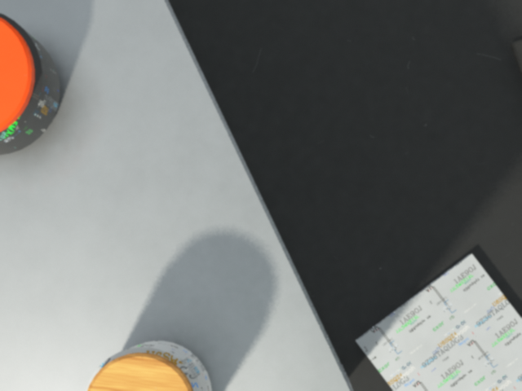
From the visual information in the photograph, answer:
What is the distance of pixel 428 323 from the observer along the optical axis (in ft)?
4.928

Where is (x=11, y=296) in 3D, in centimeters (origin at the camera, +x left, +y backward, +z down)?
(16.8, -105.4, 6.9)

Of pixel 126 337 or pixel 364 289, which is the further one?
pixel 364 289

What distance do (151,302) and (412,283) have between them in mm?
525

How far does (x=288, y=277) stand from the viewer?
104.9cm

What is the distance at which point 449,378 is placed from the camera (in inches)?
59.00

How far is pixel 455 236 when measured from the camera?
152.8 cm

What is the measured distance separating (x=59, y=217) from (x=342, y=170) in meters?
0.527

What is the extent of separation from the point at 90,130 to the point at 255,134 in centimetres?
49.4

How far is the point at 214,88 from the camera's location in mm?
1543

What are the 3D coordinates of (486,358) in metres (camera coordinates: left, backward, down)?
(-0.217, -1.499, 0.156)

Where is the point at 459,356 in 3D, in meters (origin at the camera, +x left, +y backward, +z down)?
(-0.191, -1.499, 0.155)

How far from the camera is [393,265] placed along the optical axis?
1.528m

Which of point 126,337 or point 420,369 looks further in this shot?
point 420,369

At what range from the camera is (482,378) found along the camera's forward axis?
1498 mm

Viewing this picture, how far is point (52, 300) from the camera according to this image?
105.3 centimetres

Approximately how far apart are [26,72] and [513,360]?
700 millimetres

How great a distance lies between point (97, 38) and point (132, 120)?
61mm

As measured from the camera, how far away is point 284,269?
104.9 centimetres

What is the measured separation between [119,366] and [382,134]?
0.663m
